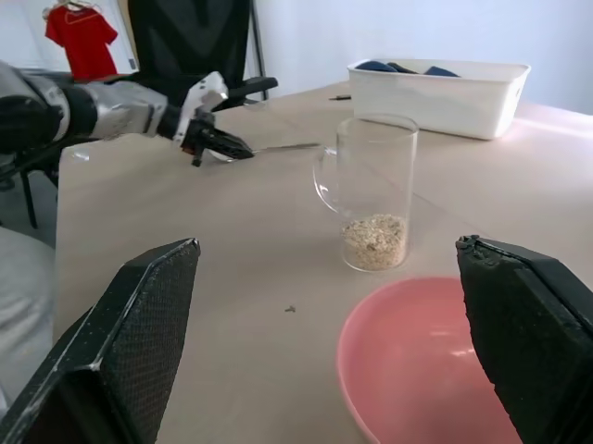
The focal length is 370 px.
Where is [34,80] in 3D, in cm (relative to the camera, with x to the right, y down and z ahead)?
(-26.0, -14.3, 36.4)

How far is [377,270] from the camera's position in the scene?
0.323 m

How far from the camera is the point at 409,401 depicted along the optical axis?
0.210 metres

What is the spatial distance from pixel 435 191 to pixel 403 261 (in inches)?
5.34

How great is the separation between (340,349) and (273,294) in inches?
4.68

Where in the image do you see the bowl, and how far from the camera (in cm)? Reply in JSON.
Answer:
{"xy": [417, 342], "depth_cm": 24.4}

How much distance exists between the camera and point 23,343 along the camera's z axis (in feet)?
1.413

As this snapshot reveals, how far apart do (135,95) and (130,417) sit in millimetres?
481

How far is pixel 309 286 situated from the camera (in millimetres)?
316

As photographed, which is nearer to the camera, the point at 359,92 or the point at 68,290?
the point at 68,290

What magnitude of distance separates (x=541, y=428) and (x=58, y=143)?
0.466 metres

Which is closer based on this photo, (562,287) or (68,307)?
(562,287)

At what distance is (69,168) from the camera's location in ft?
1.933

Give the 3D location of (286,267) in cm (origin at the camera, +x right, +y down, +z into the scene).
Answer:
(-0.5, 4.3, 33.9)

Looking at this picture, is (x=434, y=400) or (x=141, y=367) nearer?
(x=141, y=367)

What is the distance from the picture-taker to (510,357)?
7.3 cm

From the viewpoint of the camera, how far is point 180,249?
0.288ft

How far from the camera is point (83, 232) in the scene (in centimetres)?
42.4
